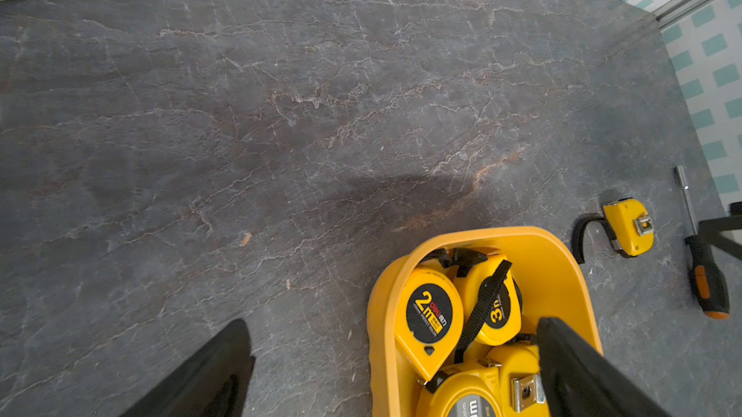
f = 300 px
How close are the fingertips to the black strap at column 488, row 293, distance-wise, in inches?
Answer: 5.4 inches
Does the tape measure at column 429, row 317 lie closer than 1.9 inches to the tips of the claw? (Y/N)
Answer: N
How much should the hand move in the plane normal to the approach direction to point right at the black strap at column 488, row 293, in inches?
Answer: right: 2.7 inches, down: 3.1 inches
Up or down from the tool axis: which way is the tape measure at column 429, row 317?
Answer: down
